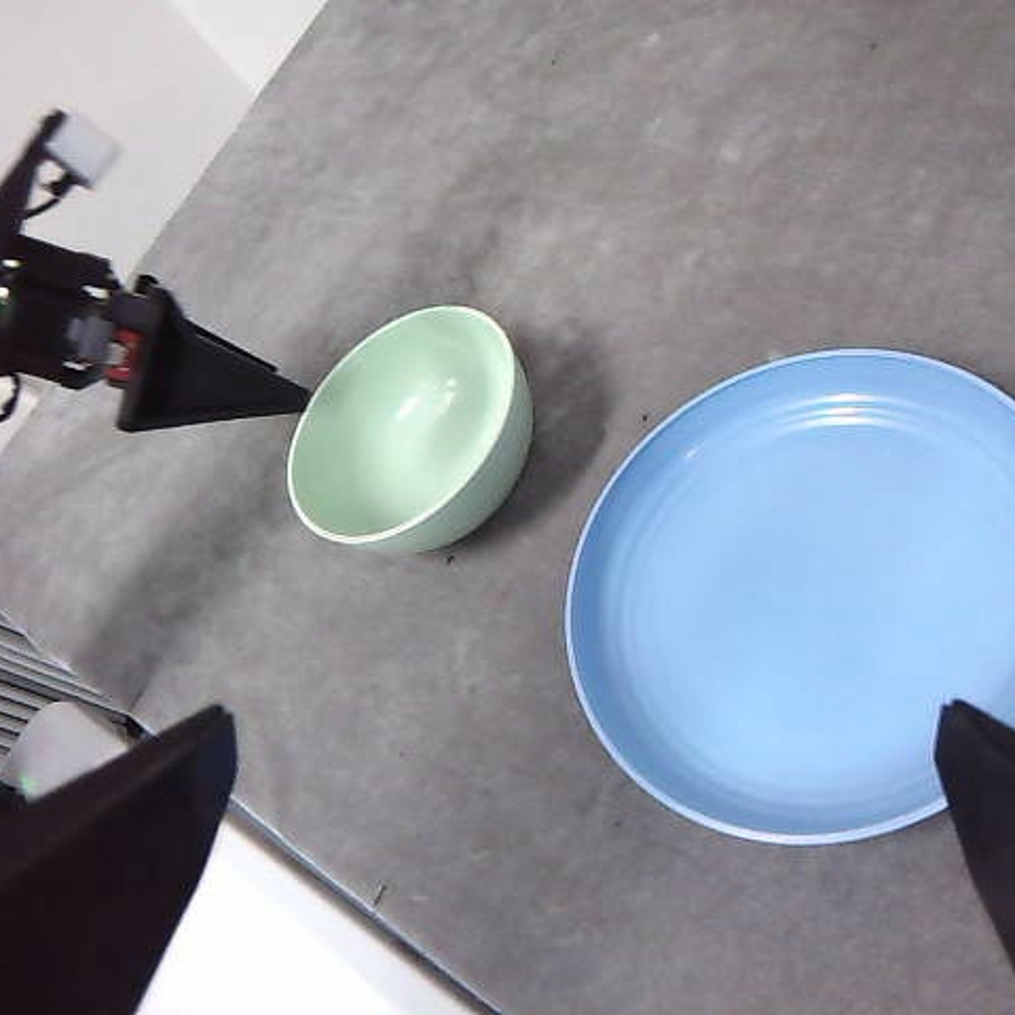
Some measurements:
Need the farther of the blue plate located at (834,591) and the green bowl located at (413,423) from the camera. I'd go with the green bowl.
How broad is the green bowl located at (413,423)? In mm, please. 134 millimeters or so.
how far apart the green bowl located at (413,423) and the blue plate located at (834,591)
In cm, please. It's about 27 centimeters.
